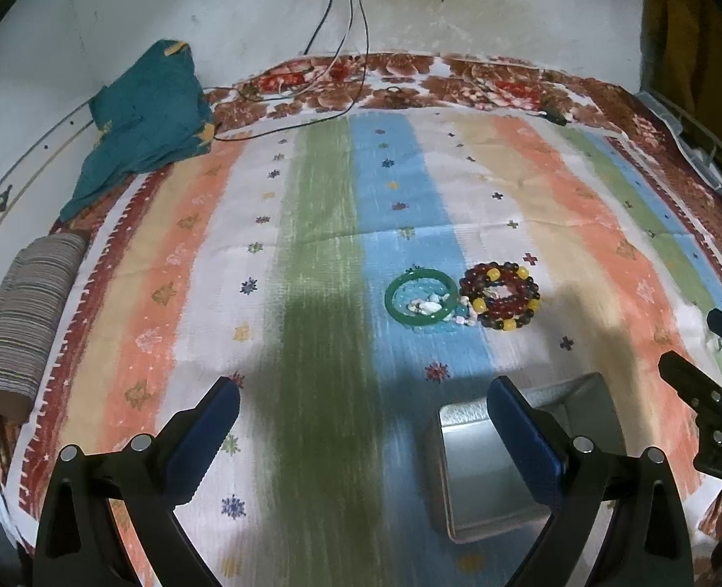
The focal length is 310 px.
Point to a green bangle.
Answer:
(421, 300)

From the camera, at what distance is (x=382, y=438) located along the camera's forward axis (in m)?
0.224

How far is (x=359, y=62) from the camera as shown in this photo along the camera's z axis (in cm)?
71.0

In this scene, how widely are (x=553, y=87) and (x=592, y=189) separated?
1.762 ft

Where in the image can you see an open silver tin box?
(492, 458)

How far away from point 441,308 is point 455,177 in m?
0.244

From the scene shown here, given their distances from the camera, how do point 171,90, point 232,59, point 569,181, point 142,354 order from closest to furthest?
1. point 142,354
2. point 569,181
3. point 171,90
4. point 232,59

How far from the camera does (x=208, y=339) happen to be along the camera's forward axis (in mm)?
289

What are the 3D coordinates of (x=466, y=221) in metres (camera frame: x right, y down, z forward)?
(0.134, -0.092, 0.365)

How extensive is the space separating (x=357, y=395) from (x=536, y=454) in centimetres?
19.3

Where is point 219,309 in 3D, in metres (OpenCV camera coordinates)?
(-0.156, 0.017, 0.310)

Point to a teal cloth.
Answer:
(145, 117)

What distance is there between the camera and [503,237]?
0.344 m

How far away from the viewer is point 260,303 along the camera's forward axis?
0.312 metres

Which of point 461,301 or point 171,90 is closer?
point 461,301

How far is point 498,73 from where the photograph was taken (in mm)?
658

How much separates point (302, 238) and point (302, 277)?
2.52 inches

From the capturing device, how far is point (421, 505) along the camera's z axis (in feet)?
0.614

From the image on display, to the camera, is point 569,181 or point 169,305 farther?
point 569,181

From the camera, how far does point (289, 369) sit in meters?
0.265
